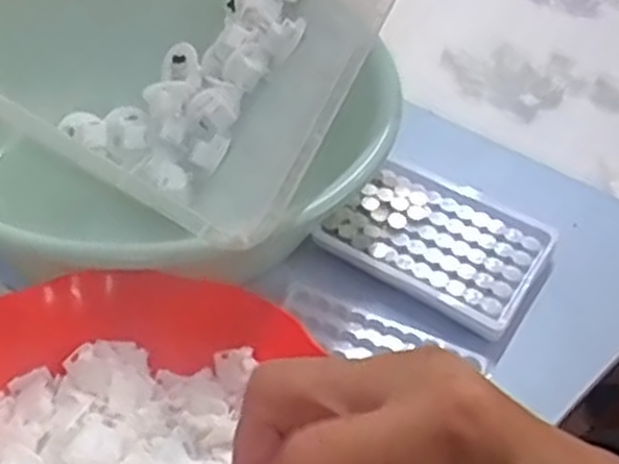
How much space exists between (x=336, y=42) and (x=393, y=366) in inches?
13.96

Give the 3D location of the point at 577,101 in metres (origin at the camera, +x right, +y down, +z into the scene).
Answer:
(0.250, -0.122, 0.774)

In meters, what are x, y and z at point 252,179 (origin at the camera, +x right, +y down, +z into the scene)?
(-0.036, -0.033, 0.518)

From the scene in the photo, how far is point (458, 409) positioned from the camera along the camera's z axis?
0.204 meters

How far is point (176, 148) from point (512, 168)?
10.19 inches

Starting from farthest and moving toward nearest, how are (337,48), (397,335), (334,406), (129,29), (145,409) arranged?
(129,29)
(337,48)
(397,335)
(145,409)
(334,406)

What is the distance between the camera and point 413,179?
55.8 centimetres

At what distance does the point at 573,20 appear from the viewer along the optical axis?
35.48 inches

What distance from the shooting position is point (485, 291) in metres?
0.501

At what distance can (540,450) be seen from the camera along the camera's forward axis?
0.214 m

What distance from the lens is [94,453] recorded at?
37.4 cm

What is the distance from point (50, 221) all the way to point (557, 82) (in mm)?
494

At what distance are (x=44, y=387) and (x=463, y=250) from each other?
26.7 centimetres

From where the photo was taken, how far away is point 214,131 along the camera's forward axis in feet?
1.649

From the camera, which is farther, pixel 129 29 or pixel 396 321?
pixel 129 29

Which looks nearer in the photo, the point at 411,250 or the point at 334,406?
the point at 334,406

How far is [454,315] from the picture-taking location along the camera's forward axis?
1.606 feet

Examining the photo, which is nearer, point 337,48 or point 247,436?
point 247,436

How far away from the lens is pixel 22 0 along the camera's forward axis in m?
0.592

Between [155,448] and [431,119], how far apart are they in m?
0.350

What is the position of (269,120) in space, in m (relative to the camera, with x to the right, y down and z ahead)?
(-0.025, -0.071, 0.523)

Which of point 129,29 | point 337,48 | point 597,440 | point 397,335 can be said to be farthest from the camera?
point 129,29

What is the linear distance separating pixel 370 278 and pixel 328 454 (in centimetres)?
30.9
